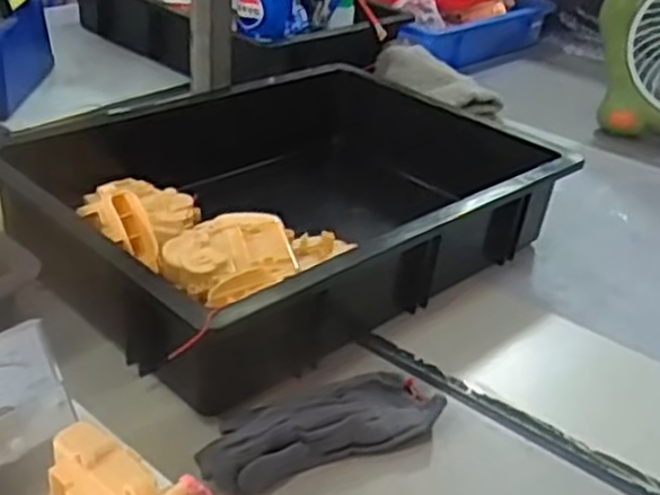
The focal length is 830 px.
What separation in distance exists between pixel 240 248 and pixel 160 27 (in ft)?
1.958

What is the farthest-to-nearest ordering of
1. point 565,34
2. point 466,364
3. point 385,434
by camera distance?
point 565,34 → point 466,364 → point 385,434

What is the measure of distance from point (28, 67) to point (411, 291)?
24.33 inches

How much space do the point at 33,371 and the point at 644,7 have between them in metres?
0.903

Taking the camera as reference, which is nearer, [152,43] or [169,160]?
[169,160]

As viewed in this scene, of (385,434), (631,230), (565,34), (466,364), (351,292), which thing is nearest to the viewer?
(385,434)

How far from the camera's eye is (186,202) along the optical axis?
2.362ft

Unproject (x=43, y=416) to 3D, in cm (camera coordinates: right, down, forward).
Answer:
(-13.7, 8.0, 38.8)

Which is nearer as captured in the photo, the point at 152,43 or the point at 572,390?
the point at 572,390

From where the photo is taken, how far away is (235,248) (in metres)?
0.599

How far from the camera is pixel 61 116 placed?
96.4 cm

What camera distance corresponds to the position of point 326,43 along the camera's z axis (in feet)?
3.552

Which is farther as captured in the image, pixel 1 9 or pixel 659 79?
pixel 659 79

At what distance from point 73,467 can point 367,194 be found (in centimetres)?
55.5

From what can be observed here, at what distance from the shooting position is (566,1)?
1.365m

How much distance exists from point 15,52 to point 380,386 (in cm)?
62.0

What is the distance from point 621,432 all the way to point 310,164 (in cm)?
41.8

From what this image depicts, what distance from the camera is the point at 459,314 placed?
764mm

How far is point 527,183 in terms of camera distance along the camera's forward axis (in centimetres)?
69.5

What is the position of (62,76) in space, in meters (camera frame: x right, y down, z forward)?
(-0.359, -0.230, 1.072)

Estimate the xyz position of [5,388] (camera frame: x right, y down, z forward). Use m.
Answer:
(-0.153, 0.066, 0.381)

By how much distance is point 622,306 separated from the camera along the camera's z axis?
0.778m

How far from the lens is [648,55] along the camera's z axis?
3.444ft
